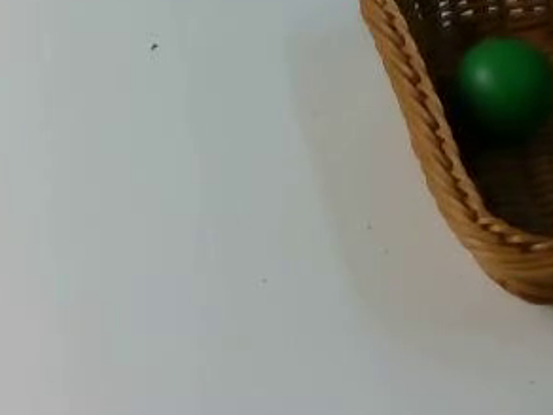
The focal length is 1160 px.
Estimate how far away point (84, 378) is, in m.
0.459
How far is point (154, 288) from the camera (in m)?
0.485
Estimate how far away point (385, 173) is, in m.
0.518
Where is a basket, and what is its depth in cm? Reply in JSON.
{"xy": [398, 57], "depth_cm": 47.5}
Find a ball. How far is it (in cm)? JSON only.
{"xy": [506, 90], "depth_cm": 48.8}
